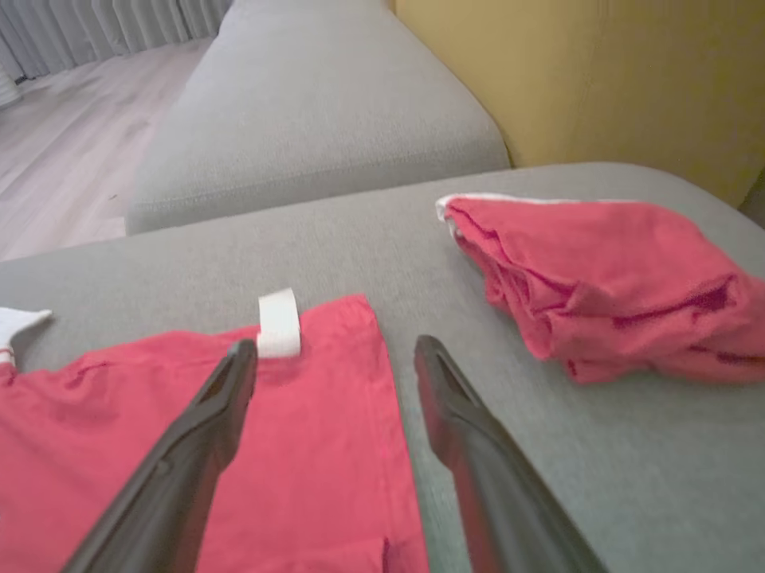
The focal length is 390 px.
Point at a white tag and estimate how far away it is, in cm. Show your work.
Pixel: (277, 343)
Opposite edges: (260, 323), (299, 322)
Apparent size = sqrt((299 - 260)**2 + (323 - 322)**2) = 39 px
Real size ~ 2.5 cm
Distance from the camera = focal length * real size / apparent size = 390 * 2.5 / 39 = 25.0 cm
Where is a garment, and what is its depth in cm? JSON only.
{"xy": [625, 295], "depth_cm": 17.9}
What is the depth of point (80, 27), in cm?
293.2
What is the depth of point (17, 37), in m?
2.933
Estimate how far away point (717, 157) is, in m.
0.453
